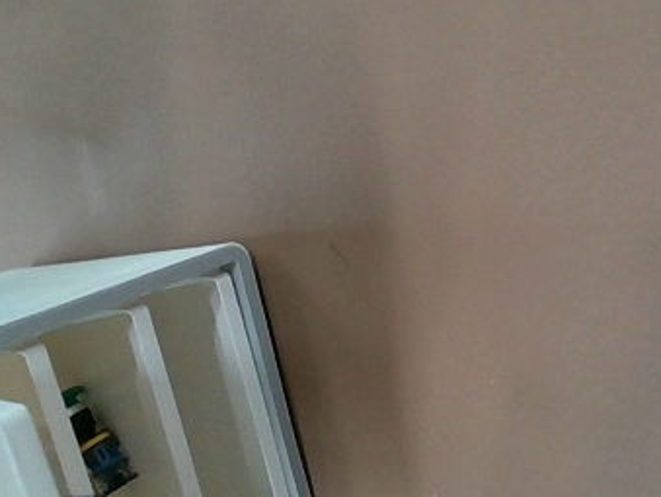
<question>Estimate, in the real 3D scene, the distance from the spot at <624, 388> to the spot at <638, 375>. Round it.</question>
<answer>My estimate is 1 cm.</answer>
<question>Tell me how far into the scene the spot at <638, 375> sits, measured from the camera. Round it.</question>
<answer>The spot at <638, 375> sits about 34 cm away.</answer>
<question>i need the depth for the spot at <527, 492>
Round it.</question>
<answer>It's about 41 cm away.</answer>
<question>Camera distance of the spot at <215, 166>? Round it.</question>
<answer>Looks like 52 cm.</answer>
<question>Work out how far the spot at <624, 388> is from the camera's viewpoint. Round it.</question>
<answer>The spot at <624, 388> sits about 35 cm away.</answer>
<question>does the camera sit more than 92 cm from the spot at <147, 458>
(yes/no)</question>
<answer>No.</answer>
